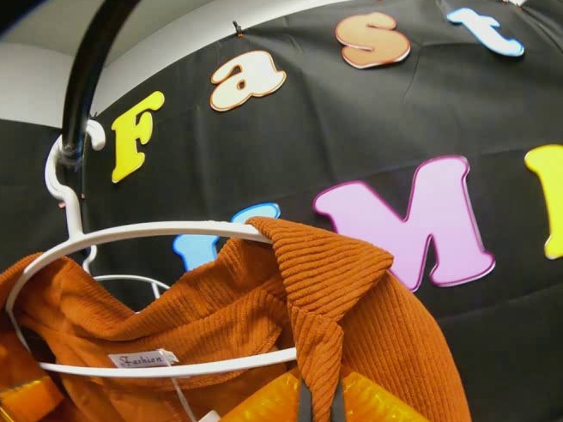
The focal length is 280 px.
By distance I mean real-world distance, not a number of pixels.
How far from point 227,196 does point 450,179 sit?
0.53 meters

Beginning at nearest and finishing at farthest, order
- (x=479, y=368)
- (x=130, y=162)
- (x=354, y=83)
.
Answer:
1. (x=479, y=368)
2. (x=354, y=83)
3. (x=130, y=162)

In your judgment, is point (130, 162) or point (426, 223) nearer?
point (426, 223)

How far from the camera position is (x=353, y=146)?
2.013 ft

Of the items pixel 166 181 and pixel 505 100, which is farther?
pixel 166 181

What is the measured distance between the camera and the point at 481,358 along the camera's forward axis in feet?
1.33

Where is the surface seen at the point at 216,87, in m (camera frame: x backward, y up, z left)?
(-0.784, 0.447, 0.217)

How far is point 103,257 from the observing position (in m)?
0.83

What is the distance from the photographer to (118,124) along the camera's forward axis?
2.950 feet

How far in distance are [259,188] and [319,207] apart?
0.539ft

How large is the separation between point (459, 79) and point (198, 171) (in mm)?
769

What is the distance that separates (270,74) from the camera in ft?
2.41

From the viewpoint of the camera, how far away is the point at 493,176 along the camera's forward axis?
1.545 feet

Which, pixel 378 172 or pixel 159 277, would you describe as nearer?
pixel 378 172

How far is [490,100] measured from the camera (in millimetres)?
502

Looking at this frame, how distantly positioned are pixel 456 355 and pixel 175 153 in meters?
0.96

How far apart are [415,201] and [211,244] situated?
1.631 ft

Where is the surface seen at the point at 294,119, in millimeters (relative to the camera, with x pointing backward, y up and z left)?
(-679, 269, -28)

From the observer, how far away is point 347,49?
678 mm

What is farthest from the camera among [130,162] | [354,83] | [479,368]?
[130,162]

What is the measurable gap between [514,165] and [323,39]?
68.9 centimetres

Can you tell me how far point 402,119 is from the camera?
0.58 m

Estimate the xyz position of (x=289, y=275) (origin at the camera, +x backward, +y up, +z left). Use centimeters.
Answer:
(-12.3, -3.3, -0.3)
